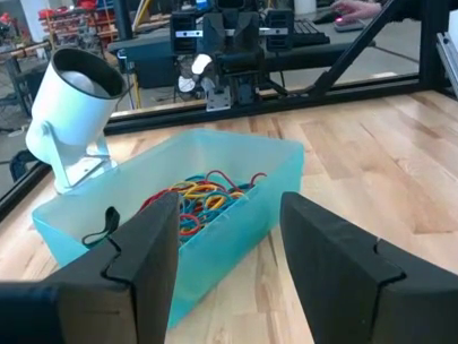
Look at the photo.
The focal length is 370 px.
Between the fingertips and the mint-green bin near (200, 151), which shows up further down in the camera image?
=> the fingertips
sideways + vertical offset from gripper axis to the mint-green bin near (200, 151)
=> left 0.8 centimetres and down 12.5 centimetres
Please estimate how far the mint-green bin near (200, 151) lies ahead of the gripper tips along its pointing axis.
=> 37.3 centimetres
